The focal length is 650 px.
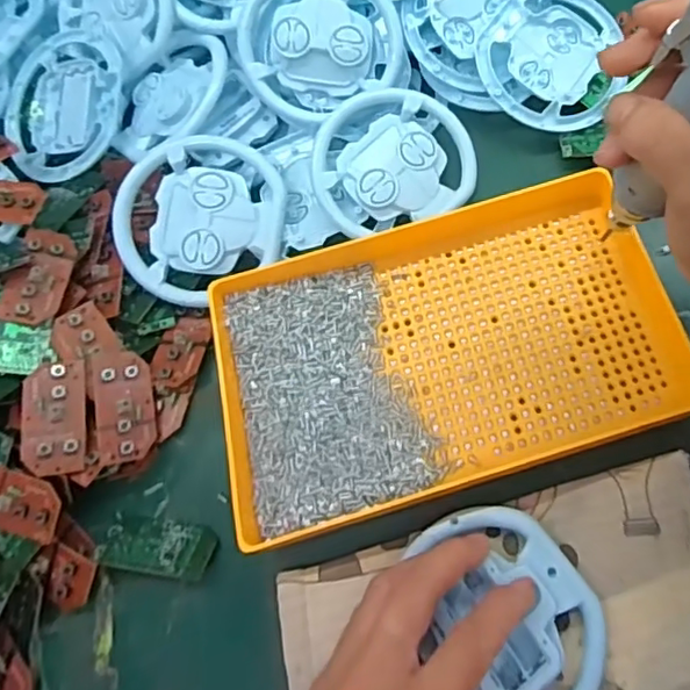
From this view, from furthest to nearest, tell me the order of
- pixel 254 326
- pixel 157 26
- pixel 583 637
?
1. pixel 157 26
2. pixel 254 326
3. pixel 583 637

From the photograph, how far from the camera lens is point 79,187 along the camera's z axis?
18.25 inches

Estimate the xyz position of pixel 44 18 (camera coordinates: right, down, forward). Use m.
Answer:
(-0.219, -0.243, 0.488)

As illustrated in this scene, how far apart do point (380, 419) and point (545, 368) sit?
0.315 feet

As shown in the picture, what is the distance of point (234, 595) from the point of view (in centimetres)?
37.5

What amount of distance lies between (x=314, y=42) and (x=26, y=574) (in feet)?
1.107

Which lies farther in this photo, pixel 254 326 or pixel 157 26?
pixel 157 26

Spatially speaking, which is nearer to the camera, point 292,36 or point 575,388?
point 575,388

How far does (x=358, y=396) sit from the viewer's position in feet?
1.238

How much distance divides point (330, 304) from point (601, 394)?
16.4 cm

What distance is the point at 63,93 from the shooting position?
47.6cm

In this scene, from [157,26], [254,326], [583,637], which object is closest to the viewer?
[583,637]

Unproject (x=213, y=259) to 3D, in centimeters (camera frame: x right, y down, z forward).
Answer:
(-7.9, -5.5, 41.6)

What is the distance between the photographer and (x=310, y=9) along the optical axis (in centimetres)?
39.7

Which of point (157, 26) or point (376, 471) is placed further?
point (157, 26)

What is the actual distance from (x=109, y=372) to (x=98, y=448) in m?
0.041

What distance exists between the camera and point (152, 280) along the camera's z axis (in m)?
0.419

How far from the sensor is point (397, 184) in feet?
1.326

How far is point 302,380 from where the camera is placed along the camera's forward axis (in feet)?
1.258

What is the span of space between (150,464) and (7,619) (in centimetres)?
9.3

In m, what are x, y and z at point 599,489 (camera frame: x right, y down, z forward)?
(0.134, 0.075, 0.339)

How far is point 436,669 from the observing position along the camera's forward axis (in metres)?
0.274

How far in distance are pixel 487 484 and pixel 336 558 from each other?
86 mm
